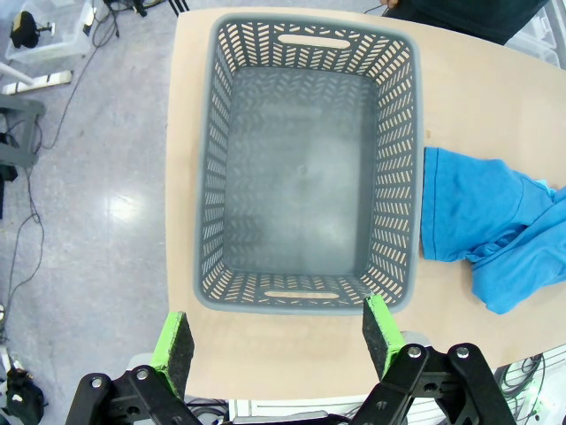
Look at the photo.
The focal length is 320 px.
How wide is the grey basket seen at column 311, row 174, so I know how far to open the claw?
Approx. 22.0 cm.

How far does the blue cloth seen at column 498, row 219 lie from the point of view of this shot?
Approx. 39.1 cm.

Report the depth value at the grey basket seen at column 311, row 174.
Approx. 42.1 cm.

